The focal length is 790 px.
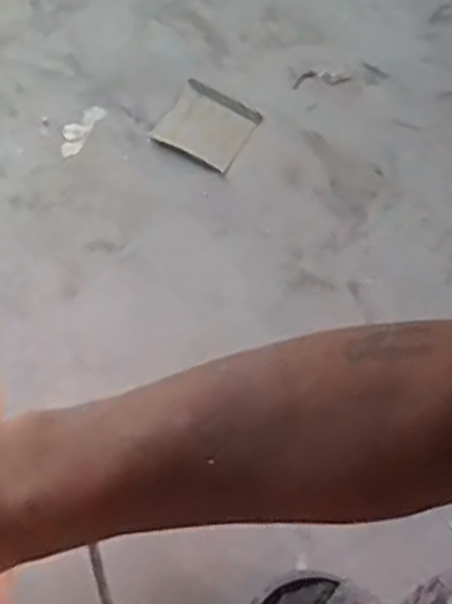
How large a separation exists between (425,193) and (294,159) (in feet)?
0.588

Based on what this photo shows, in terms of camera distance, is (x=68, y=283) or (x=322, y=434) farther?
(x=68, y=283)

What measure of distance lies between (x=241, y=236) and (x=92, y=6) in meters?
0.463

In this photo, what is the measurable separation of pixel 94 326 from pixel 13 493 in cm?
63.4

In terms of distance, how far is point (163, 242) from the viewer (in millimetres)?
988

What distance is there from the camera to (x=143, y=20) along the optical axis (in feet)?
3.828

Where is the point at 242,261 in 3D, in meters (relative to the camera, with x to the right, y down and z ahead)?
(0.020, -0.051, 0.977)

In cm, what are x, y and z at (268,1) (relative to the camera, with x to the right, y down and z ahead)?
(6.5, -45.4, 117.8)

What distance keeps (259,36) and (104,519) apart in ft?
3.151

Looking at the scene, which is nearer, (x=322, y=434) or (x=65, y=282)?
(x=322, y=434)

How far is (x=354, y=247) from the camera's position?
1002 millimetres

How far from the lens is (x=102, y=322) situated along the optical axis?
3.099 ft

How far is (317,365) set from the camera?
33.3 cm

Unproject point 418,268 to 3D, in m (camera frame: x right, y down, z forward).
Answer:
(0.242, -0.042, 0.985)

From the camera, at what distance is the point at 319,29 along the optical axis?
45.50 inches

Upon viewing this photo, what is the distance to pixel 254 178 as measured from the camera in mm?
1040

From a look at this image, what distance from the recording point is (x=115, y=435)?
0.323 metres

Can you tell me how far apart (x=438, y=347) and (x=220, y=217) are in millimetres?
687

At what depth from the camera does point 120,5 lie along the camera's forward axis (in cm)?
118.0

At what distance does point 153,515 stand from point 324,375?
9.2 cm
